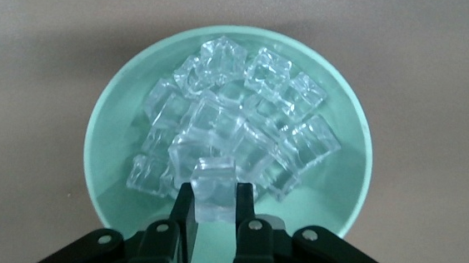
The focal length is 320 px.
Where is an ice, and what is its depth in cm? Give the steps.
Pixel: (214, 181)
Edges: (213, 157), (213, 220)
Apparent size = 220 - 157 = 63 px
Physical size ≈ 3.0 cm
Distance = focal length · physical size / apparent size = 320 · 3.0 / 63 = 15.2 cm
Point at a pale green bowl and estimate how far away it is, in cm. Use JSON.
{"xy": [329, 199], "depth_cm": 16.6}
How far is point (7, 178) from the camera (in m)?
0.206
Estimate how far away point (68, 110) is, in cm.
19.6
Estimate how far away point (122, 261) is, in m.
0.106
